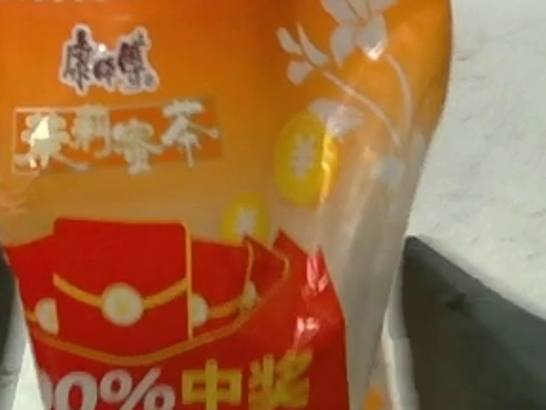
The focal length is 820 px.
What distance is point column 505, row 308 from the camera at? A rough figure will do. Tell me briefly. Answer: The scene depth at point column 505, row 308 is 11 cm.
Is the gap between the camera and point column 514, row 236 smaller than 110 cm? Answer yes or no. Answer: yes
Does point column 273, row 0 lie beyond 3.9 cm of the camera? Answer yes or no. Answer: yes
distance camera point column 345, row 74
A rough figure will do. Answer in a sentence. Answer: In camera coordinates, point column 345, row 74 has a depth of 10 cm.
Tell me if point column 154, row 192 is nearer to the camera than 3.9 cm. Answer yes or no. Answer: no
Estimate how far point column 505, row 308 lies from point column 345, row 74 in the physical scene. A rough figure will do. Answer in a sentence. Answer: The Euclidean distance from point column 345, row 74 to point column 505, row 308 measures 4 cm.
distance from point column 270, row 61 to point column 230, row 327? A rough figure will do. Answer in a sentence. Answer: Point column 230, row 327 lies at a distance from point column 270, row 61 of about 3 cm.
